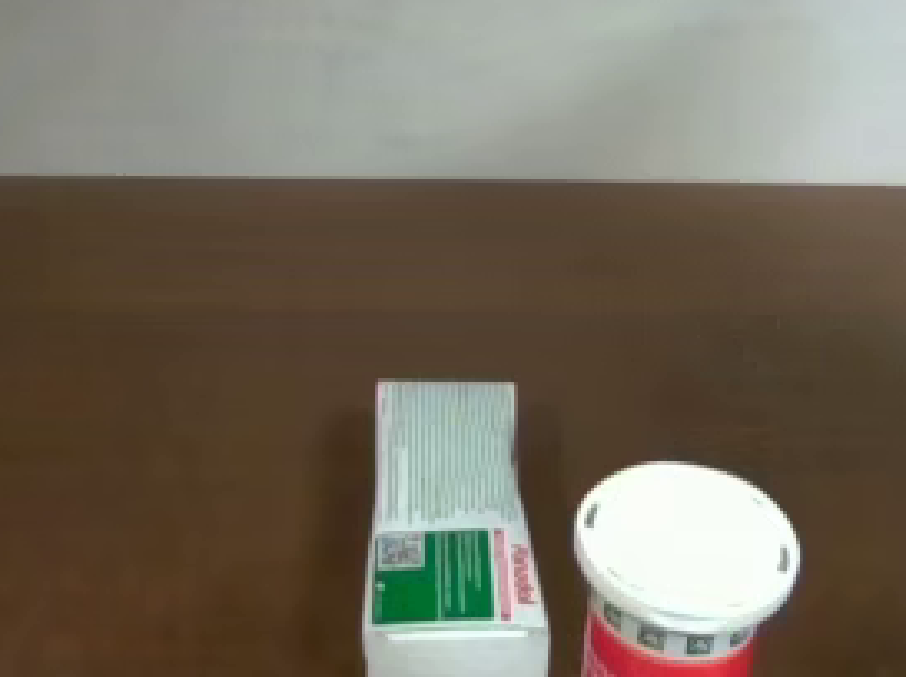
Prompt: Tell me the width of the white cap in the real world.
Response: Around 3.2 centimetres

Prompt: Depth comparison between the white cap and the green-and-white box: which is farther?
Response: The green-and-white box

